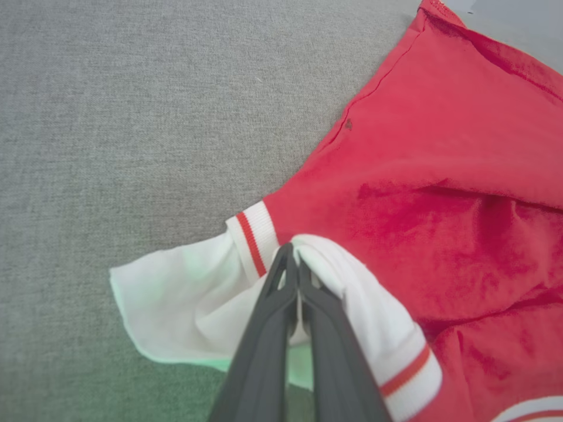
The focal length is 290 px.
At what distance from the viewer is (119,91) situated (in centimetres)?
16.3

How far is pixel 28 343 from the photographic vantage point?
0.372 feet

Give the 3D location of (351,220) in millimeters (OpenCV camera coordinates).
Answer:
(37, 5, 151)

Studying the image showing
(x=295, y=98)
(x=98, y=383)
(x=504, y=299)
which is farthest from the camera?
(x=295, y=98)

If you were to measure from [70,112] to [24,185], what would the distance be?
44 millimetres

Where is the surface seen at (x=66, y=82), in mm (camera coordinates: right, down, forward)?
(-117, -70, 158)

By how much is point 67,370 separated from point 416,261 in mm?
162

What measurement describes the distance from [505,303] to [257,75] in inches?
7.83

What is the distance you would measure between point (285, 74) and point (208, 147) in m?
0.077

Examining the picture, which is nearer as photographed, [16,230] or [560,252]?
[16,230]

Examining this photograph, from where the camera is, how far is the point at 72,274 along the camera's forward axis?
4.89 inches

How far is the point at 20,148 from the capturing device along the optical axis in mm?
138

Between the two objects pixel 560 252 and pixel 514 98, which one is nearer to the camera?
pixel 560 252

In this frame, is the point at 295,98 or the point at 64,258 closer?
the point at 64,258

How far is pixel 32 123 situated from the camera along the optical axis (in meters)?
0.144

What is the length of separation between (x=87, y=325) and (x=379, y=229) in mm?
140

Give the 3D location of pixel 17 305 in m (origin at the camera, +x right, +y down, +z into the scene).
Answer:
(-0.104, 0.037, 0.116)

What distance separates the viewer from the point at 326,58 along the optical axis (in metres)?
0.203

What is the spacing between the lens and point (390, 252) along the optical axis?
5.85 inches

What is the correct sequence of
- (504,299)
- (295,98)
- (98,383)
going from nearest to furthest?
(98,383)
(504,299)
(295,98)

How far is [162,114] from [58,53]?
0.233ft

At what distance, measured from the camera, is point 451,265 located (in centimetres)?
15.2

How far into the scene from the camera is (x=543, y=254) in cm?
16.0
